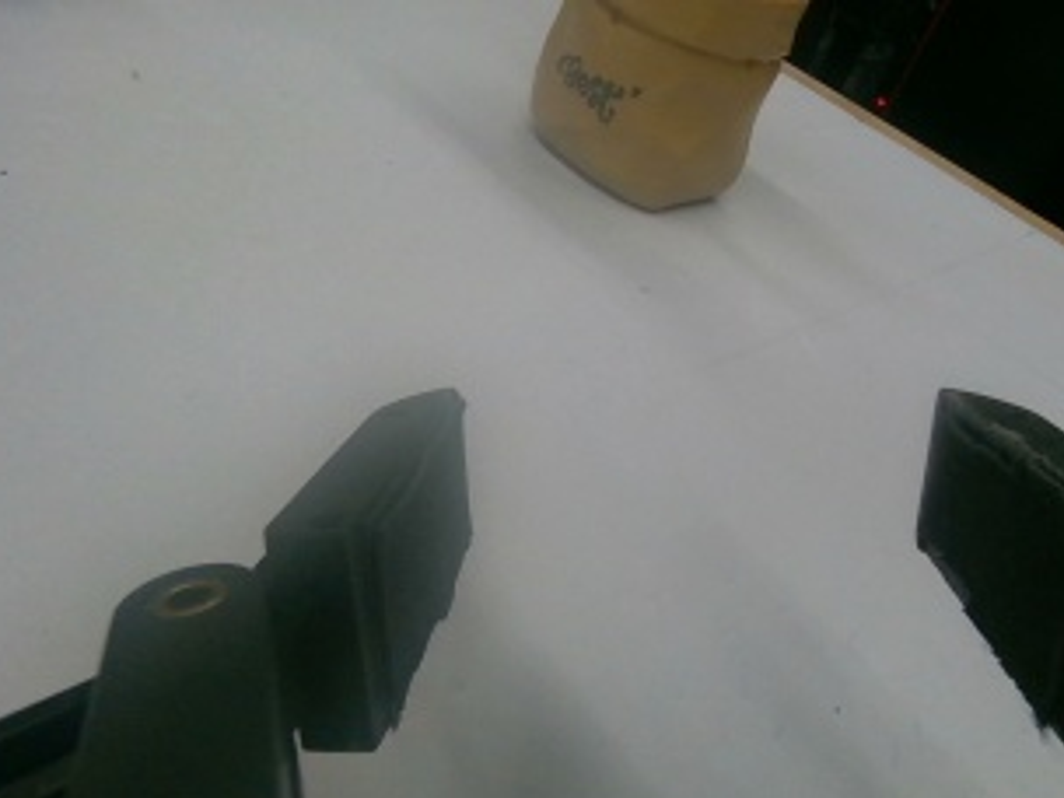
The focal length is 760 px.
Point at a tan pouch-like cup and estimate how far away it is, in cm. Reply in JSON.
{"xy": [656, 75], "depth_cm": 24.5}
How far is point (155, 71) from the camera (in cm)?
24.4
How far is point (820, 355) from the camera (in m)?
0.240
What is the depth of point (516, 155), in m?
0.278
